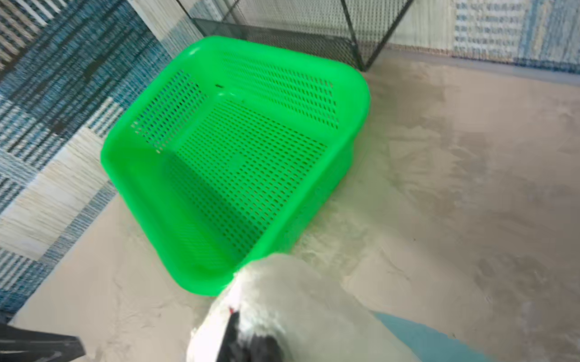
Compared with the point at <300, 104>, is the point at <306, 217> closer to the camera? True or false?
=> true
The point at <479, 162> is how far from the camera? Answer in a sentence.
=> It's about 33.0cm away.
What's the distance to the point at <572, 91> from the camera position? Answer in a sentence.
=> It's roughly 32.9cm from the lens.
